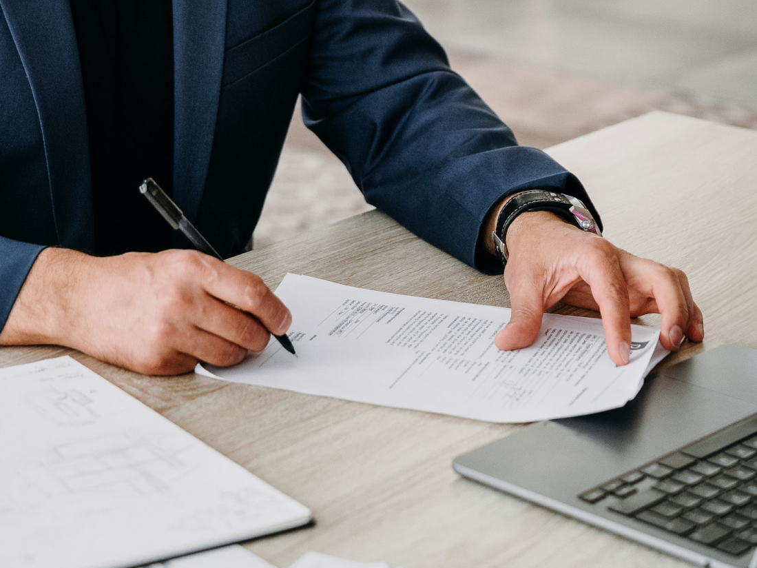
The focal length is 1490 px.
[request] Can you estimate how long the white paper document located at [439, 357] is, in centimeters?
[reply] about 27 cm
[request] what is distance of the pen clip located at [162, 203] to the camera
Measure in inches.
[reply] about 37 in
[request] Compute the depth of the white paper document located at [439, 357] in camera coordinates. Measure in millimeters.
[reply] about 910 mm
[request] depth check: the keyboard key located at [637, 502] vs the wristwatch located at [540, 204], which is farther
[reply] the wristwatch
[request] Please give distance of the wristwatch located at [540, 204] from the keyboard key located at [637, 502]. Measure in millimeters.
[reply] about 333 mm
